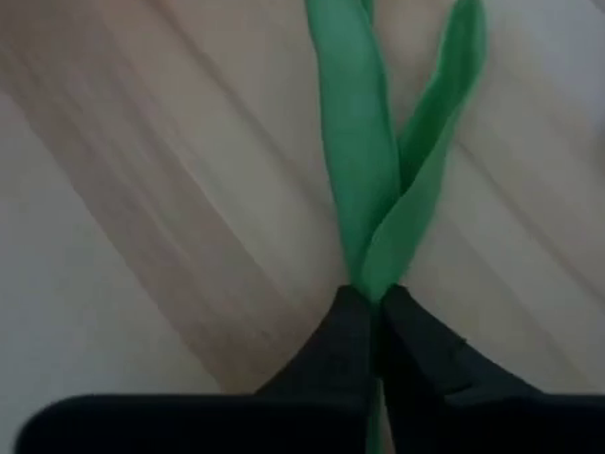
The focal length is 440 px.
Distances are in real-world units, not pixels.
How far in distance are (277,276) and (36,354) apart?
0.063 m

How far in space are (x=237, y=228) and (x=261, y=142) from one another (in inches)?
0.88

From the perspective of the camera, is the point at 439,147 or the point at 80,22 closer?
the point at 439,147

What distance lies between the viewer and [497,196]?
9.7 centimetres

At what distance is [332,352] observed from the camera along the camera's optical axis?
0.070 meters

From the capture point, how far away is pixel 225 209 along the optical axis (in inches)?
4.33

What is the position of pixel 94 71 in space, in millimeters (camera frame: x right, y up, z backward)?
(-55, 41, -120)

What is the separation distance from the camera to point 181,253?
11.0 centimetres

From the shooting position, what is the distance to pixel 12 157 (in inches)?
4.72

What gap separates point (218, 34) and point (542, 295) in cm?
10.4

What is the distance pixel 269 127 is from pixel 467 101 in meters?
0.049

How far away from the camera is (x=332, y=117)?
0.101 m

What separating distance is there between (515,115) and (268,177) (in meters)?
0.062

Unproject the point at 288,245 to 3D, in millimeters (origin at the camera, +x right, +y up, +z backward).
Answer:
(-3, -5, -106)

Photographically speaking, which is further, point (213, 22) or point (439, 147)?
point (213, 22)

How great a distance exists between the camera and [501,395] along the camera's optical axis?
56 mm

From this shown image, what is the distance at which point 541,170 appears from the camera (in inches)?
3.82

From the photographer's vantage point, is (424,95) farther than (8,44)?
No

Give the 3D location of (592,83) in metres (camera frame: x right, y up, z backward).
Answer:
(0.071, 0.035, -0.101)

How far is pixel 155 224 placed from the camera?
11.2 cm
